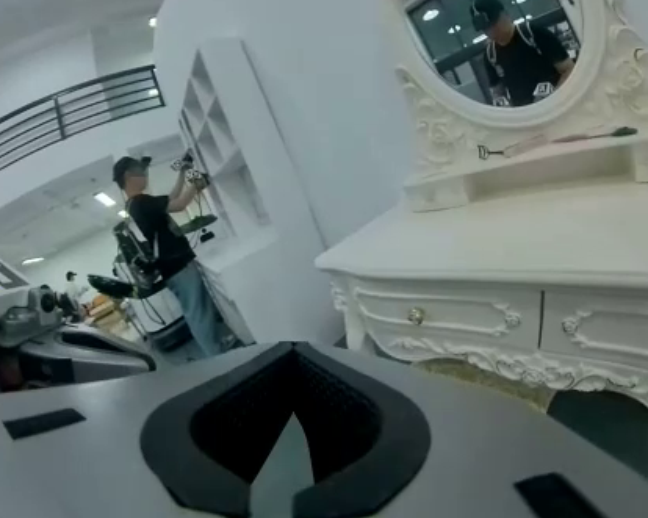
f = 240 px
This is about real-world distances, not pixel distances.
How distant is the point at x=270, y=185 from the point at x=320, y=197? Roughly is fine. Tell me briefly. Answer: I get 26 centimeters.
In terms of depth, which comes first from the camera: the point at x=393, y=348 or the point at x=270, y=185? Tell me briefly. Answer: The point at x=393, y=348 is the nearer one.
dist the point at x=160, y=107 to the point at x=393, y=348? Roughly is fine. Tell me briefly. Answer: It's about 391 centimeters.
From the camera, how far is the point at x=160, y=107? Roughly is fine. Tell me briefly. Answer: Somewhere near 248 centimeters.
